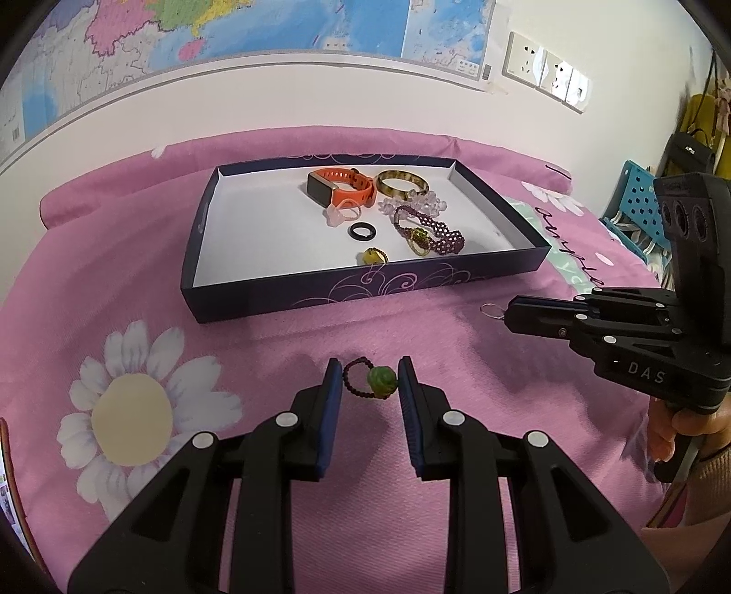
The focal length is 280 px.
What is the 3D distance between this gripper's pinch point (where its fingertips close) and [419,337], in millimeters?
54

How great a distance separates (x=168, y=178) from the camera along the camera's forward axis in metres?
0.28

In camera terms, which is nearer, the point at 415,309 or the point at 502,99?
the point at 415,309

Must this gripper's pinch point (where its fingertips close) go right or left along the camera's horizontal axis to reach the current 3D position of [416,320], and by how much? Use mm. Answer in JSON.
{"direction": "right", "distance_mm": 32}

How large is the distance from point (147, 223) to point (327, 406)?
26.4 centimetres

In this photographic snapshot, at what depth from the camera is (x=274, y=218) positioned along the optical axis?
9.23 inches

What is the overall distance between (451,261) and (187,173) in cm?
34.3

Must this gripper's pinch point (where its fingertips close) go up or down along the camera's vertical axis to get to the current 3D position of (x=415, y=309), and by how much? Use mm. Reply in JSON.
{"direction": "up", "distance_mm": 25}

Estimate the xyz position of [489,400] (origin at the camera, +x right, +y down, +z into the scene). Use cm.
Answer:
(7.2, 6.3, 14.8)

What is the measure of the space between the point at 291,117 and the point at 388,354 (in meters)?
0.33

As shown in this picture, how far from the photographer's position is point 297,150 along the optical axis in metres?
0.33

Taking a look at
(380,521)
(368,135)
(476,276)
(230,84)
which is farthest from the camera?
(368,135)

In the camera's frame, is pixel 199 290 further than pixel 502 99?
No

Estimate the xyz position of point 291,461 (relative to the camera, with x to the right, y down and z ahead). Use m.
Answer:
(-0.021, 0.046, 0.066)

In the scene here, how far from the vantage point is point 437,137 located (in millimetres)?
373

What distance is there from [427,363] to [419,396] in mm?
75

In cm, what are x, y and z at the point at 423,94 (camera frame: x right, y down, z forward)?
(8.1, -29.2, 32.8)

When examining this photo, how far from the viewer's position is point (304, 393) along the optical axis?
9.5cm

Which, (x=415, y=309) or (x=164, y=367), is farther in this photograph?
(x=415, y=309)

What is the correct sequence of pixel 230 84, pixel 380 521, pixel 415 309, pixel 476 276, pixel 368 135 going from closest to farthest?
pixel 380 521 < pixel 415 309 < pixel 476 276 < pixel 230 84 < pixel 368 135

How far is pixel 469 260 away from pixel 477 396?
0.10 meters

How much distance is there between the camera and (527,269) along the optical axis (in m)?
0.23

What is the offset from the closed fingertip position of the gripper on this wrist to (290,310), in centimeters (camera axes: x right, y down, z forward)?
(-4.9, -2.5, 4.3)

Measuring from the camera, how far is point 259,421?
12.4cm

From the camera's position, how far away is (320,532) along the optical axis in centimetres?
9.1

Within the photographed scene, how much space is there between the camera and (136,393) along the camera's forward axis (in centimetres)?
11.5

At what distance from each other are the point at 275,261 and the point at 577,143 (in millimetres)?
672
